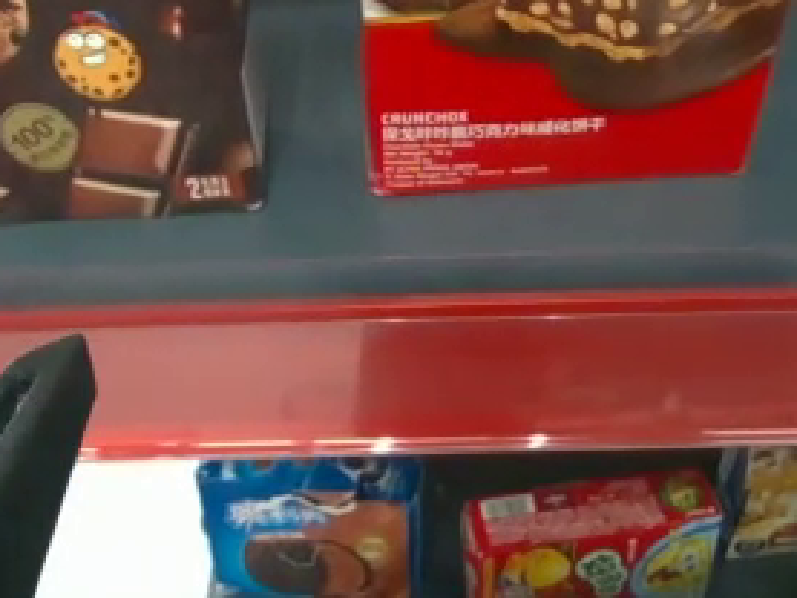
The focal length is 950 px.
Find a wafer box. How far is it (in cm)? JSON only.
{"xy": [571, 18], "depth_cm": 20.5}
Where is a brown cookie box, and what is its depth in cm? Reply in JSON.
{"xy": [41, 136], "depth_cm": 22.0}
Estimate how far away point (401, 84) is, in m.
0.22
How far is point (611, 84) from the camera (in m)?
0.22
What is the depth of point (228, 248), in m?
0.23
